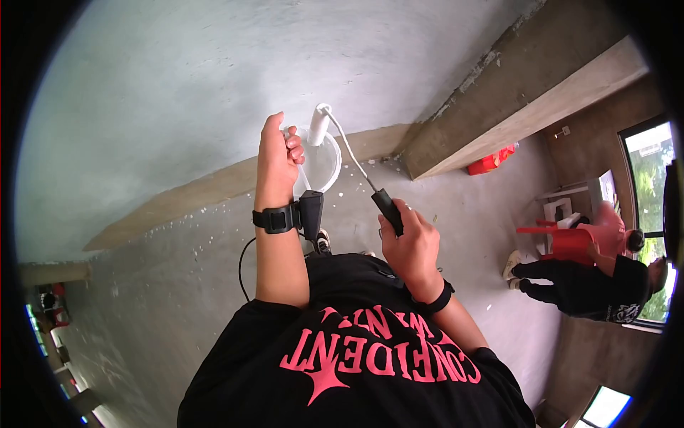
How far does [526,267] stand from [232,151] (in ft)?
7.23

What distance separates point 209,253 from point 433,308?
160.0cm

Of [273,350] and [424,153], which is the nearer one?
[273,350]

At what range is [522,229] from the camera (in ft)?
4.53

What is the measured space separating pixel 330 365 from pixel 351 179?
134.6cm

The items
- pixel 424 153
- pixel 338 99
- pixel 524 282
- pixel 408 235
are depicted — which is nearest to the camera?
pixel 408 235

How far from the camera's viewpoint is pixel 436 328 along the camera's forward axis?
0.28m

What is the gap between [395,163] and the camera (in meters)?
1.49

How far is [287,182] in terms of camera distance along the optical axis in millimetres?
305

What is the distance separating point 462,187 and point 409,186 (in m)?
0.46

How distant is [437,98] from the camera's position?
2.552ft

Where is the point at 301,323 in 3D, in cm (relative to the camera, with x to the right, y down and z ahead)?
(-5.8, 13.7, 25.2)

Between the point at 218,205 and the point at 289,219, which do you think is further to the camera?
the point at 218,205

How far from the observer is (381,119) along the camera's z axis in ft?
2.91

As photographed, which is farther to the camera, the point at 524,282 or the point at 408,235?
the point at 524,282

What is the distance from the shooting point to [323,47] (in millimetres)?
400

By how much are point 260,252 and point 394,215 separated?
0.692 ft

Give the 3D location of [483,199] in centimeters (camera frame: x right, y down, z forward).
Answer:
(110.9, -13.4, 153.7)

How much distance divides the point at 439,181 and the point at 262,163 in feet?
4.78

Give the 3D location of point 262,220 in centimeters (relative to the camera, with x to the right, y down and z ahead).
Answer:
(-11.7, 0.6, 28.5)

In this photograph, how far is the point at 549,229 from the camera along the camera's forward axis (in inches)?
48.63

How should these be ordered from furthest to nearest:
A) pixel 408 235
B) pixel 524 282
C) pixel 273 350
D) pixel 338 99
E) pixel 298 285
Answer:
pixel 524 282 → pixel 338 99 → pixel 298 285 → pixel 408 235 → pixel 273 350

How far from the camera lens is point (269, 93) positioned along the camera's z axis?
51.9 centimetres
